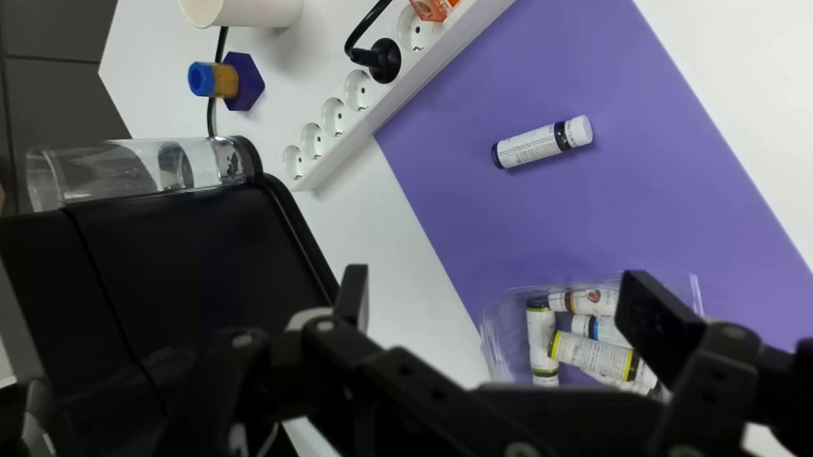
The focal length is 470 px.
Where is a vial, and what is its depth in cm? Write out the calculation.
Pixel: (540, 143)
Edges: (492, 159), (591, 127)
Size in pixels = √((591 - 492)² + (159 - 127)²) = 104 px
Real size ≈ 8.1 cm
Depth = focal length × real size / size in pixels = 470 × 8.1 / 104 = 36.6 cm
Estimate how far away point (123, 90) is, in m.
0.823
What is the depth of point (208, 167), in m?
0.590
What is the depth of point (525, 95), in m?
0.393
